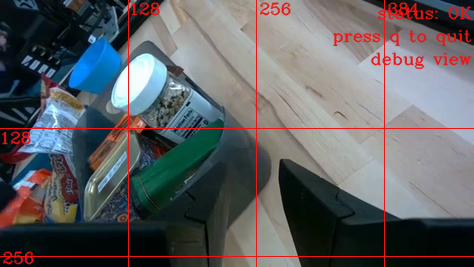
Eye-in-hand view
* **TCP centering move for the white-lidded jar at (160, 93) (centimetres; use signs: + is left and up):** (6.3, 2.3)
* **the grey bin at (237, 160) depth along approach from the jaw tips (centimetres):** 4.7
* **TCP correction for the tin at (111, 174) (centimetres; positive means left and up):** (10.5, -3.8)
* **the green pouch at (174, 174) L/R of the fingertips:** left
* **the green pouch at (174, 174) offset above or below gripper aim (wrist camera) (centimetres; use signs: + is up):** -2.2
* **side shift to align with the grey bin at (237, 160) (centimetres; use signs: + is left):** 1.0
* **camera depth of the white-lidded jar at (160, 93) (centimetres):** 16.5
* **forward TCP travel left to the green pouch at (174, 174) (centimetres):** 3.7
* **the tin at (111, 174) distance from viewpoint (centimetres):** 18.2
